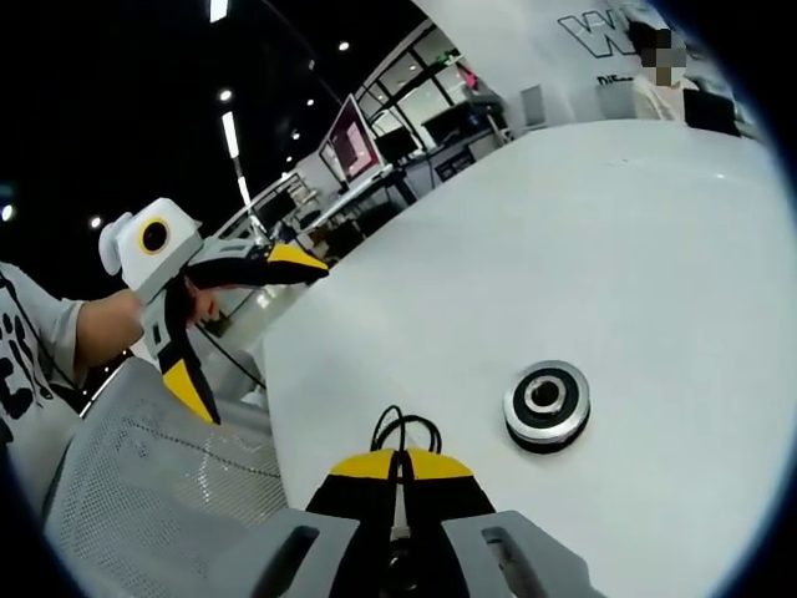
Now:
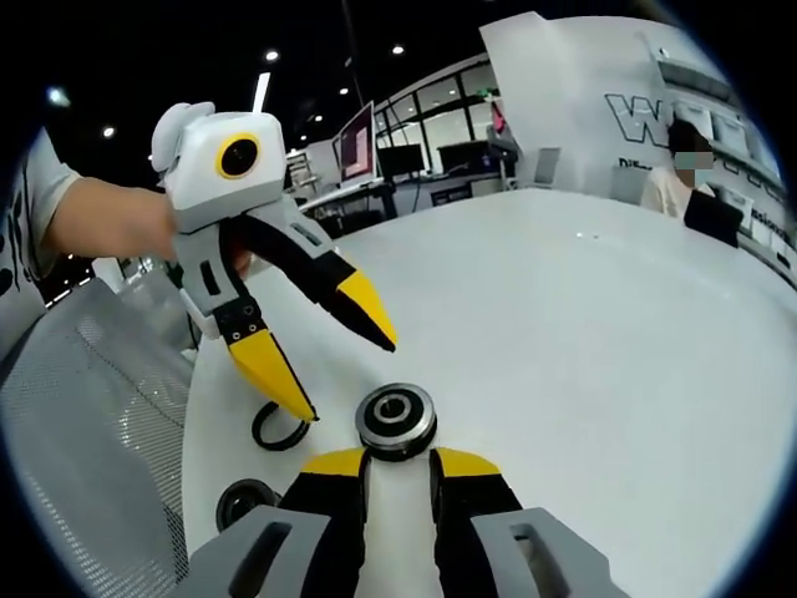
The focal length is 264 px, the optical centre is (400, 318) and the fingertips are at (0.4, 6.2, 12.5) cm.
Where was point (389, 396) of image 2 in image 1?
[537, 380]
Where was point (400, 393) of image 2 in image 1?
[548, 374]
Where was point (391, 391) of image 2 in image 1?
[538, 374]
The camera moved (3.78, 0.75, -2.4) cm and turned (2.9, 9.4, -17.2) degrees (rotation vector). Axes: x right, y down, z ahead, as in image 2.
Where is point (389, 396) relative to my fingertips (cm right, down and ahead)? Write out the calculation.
Match in image 1: (537, 380)
Lens distortion: too large to triangulate
Depth ~ 13.6 cm
Right of the camera ~ -0.6 cm
Down from the camera ~ 4.2 cm
From the fingertips = (right, down, depth) - fingertips = (-0.6, 4.2, 13.6) - (0.4, 6.2, 12.5) = (-1.0, -2.0, 1.1) cm
Between the fingers? no
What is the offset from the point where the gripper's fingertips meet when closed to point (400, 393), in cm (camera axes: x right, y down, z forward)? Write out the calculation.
Match in image 1: (548, 374)
Lens distortion: too large to triangulate
Depth ~ 13.8 cm
Right of the camera = (x - centre x) * depth / focal length = (400 - 400) * 13.8 / 264 = 0.0 cm
Down from the camera = (y - centre y) * depth / focal length = (393 - 318) * 13.8 / 264 = 3.9 cm
From the fingertips = (right, down, depth) - fingertips = (0.0, 3.9, 13.8) - (0.4, 6.2, 12.5) = (-0.4, -2.3, 1.3) cm
Between the fingers? no
